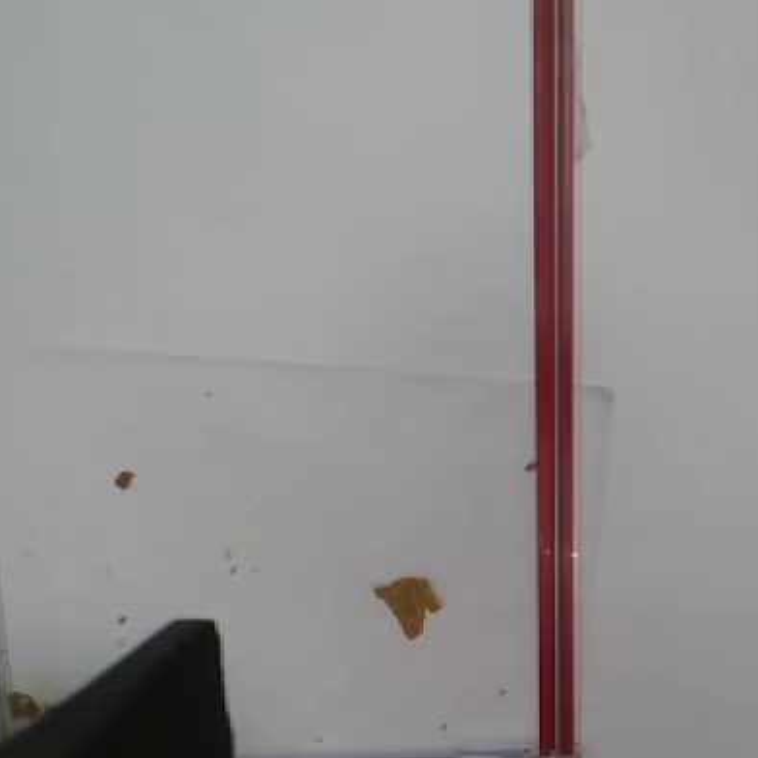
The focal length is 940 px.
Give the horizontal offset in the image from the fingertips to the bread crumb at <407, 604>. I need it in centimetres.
Left: 2.9 cm.
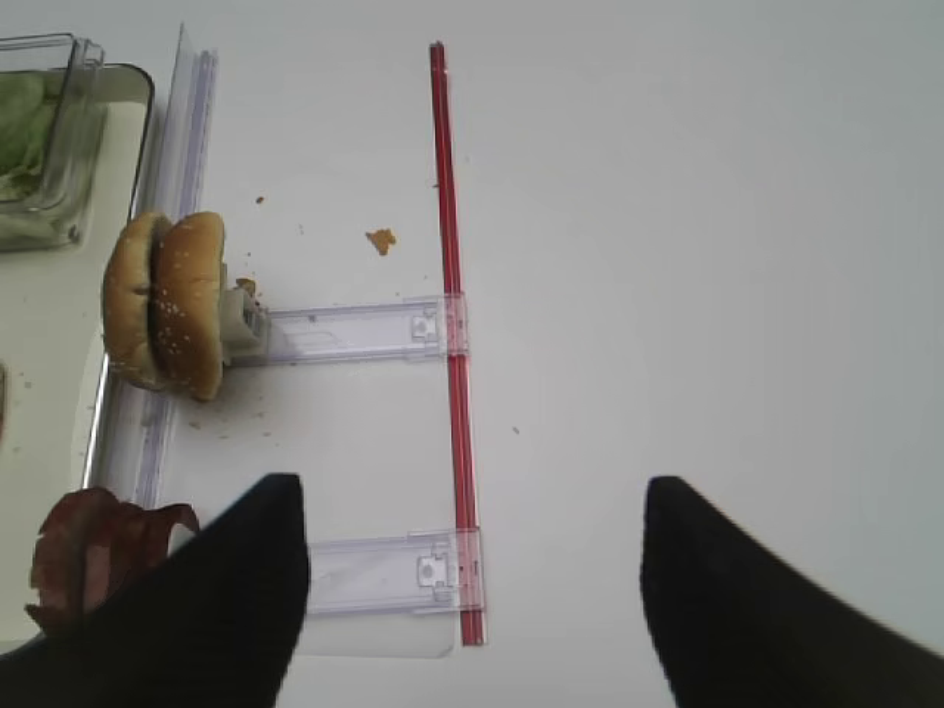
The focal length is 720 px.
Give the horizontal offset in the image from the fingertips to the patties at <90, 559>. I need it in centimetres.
Left: 15.6 cm.
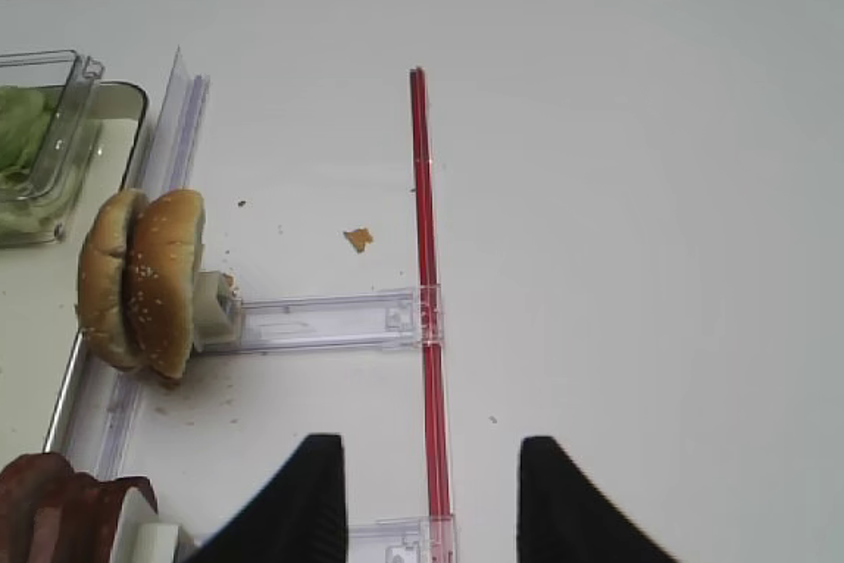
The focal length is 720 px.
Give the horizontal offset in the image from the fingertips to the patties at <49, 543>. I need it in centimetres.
Left: 14.3 cm.
